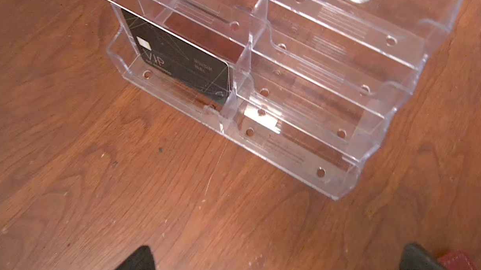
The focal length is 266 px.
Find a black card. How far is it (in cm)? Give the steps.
Pixel: (181, 61)
Endpoints: (128, 28), (230, 89)
Size in pixels = √((230 - 128)² + (89 - 28)²) = 119 px
Real size ≈ 8.9 cm
Distance = focal length × real size / size in pixels = 266 × 8.9 / 119 = 19.9 cm
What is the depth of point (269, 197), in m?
0.196
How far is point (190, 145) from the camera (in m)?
0.208
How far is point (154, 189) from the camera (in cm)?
19.7
